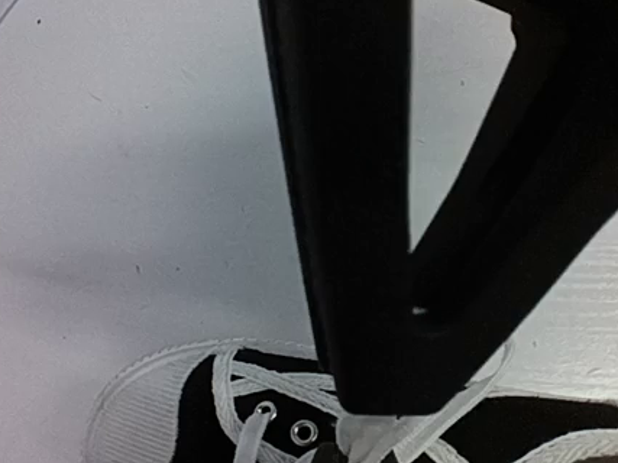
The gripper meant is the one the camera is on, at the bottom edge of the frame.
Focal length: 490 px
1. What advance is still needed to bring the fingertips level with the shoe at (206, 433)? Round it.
Around 4 centimetres
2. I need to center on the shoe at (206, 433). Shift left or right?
Left
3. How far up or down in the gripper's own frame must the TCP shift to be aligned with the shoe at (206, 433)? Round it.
Down: 5 centimetres
